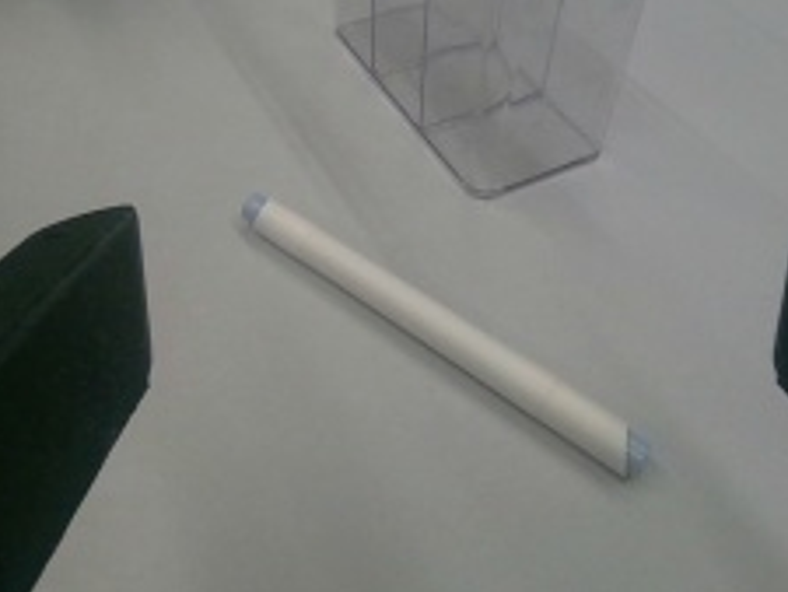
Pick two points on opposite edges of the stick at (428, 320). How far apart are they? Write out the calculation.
True size ≈ 14.7 cm
Edges: (246, 199), (646, 465)
Size in the image = √((646 − 246)² + (465 − 199)²) = 480 px
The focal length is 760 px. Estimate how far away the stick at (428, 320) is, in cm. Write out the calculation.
Distance from the camera = focal length × true size / size in the image = 760 × 14.7 / 480 = 23.3 cm
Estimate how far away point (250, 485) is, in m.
0.20
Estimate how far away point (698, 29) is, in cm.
36.4
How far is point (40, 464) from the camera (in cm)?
7.0
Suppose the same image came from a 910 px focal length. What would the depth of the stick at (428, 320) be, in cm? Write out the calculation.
Distance from the camera = focal length × true size / size in the image = 910 × 14.7 / 480 = 27.9 cm
